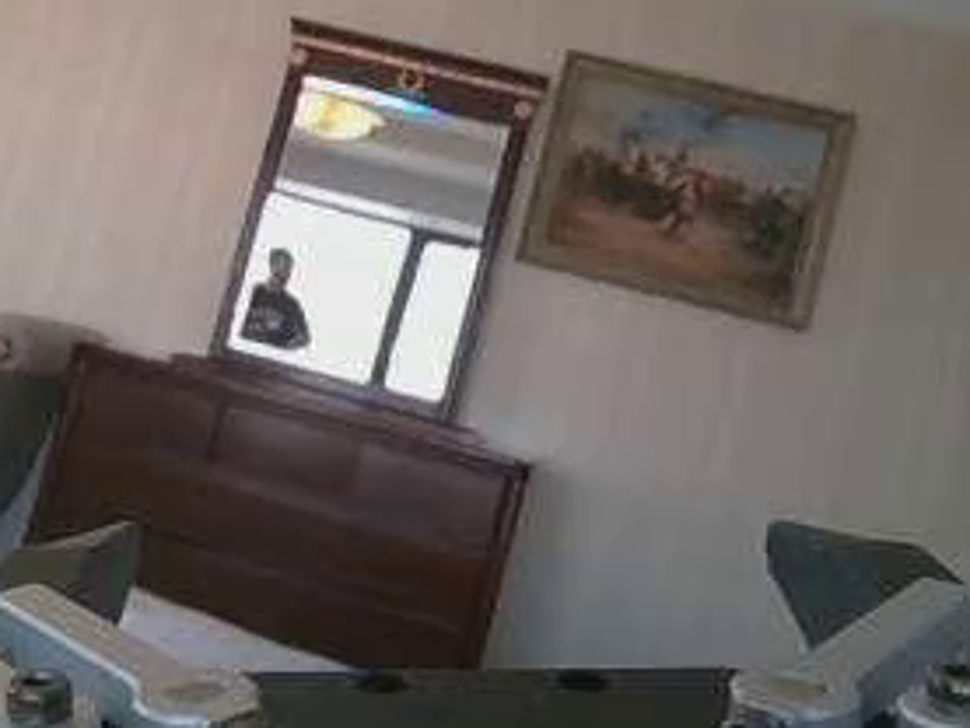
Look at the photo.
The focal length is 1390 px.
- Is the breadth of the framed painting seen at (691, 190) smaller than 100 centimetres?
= yes
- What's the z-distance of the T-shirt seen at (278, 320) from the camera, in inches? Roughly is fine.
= 151
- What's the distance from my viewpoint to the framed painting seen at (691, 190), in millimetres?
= 3775
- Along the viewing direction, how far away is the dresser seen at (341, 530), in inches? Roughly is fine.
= 130
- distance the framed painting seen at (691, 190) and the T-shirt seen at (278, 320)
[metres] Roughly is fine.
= 1.19
